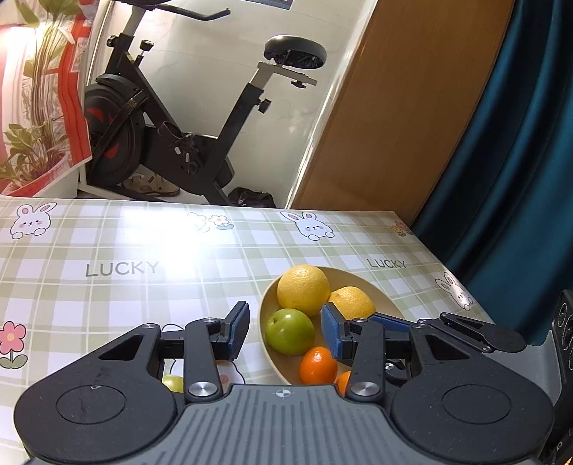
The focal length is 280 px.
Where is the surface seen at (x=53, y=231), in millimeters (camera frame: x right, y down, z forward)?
(-309, -5, 269)

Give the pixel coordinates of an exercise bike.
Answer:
(171,122)

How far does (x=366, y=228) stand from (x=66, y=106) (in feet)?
3.543

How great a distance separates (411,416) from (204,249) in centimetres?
33.1

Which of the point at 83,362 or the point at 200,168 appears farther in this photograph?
the point at 200,168

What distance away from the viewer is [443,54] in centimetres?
43.9

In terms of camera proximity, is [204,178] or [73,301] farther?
[204,178]

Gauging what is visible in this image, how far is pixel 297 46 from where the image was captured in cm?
64.9

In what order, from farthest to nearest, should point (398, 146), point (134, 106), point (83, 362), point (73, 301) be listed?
point (134, 106)
point (398, 146)
point (73, 301)
point (83, 362)

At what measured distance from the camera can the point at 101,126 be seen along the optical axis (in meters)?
0.881

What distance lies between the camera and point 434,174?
0.603 meters

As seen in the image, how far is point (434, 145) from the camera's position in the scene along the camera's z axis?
56.3 centimetres

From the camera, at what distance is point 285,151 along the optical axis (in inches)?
48.58

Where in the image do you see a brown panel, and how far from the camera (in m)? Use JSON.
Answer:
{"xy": [392, 104], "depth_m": 0.527}

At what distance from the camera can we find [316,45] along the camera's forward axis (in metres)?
0.665

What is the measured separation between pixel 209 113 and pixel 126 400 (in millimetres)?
1308

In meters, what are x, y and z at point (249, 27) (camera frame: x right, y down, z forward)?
(-0.152, -0.866, 0.919)

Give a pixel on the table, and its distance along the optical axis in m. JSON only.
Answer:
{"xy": [104, 251], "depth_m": 0.283}

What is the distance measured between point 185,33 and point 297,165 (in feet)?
2.734

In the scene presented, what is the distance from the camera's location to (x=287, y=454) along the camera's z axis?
0.039 metres

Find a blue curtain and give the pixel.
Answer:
[518,160]
